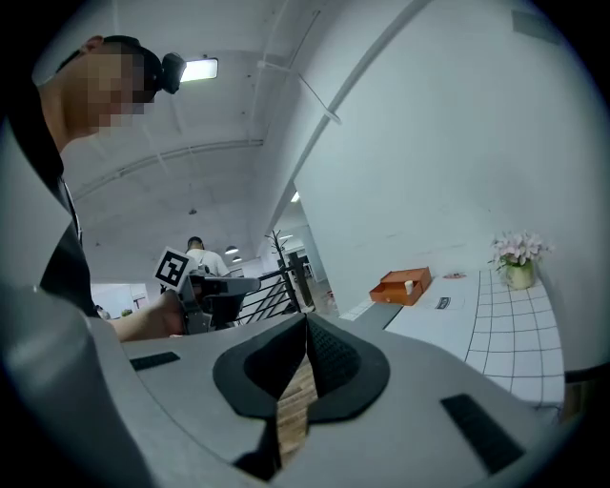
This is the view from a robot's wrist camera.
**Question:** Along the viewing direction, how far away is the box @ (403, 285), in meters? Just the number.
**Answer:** 0.65

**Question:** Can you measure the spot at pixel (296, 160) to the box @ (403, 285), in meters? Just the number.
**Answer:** 1.59

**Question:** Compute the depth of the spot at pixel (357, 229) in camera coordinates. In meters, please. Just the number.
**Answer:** 1.12

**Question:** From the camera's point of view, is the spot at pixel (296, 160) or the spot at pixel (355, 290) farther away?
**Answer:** spot at pixel (296, 160)

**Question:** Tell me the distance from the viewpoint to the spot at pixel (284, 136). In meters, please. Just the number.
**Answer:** 1.65

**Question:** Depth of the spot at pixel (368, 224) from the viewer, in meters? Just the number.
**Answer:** 1.01

